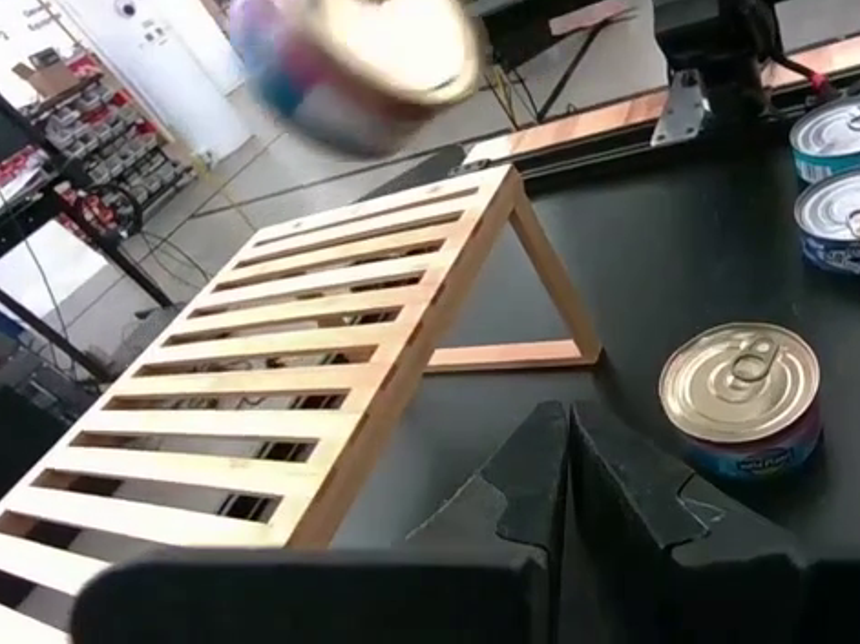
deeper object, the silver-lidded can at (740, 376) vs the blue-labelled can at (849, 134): The blue-labelled can
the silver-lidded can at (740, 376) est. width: 78 mm
